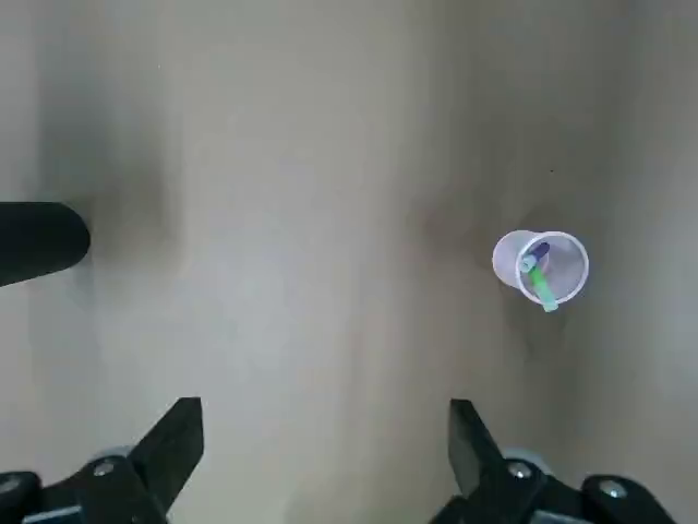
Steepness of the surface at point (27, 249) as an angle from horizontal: 86 deg
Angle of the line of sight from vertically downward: 8 deg
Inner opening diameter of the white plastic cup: 0.080 m
